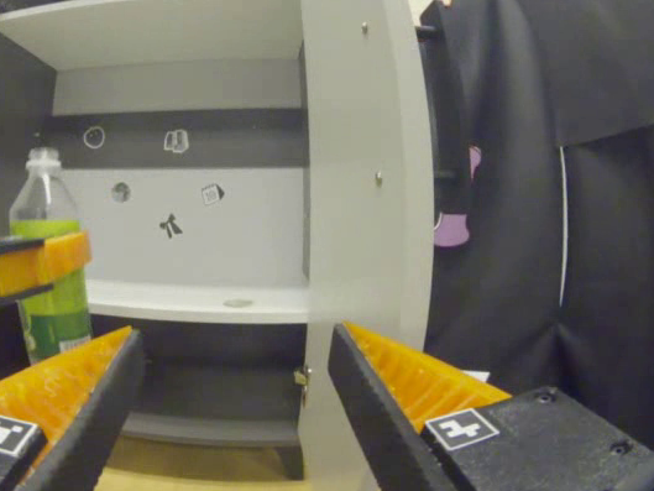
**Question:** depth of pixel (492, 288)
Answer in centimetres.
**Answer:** Pixel (492, 288) sits about 103.0 cm away.

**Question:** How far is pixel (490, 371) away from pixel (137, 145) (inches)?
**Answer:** The distance is about 45.9 in.

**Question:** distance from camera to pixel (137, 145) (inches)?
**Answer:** It's 25.1 in away.

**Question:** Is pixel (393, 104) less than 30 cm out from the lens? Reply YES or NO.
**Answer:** YES

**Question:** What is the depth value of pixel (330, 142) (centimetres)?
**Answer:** 32.1 cm, roughly.

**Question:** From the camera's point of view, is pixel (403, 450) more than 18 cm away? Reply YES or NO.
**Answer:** NO

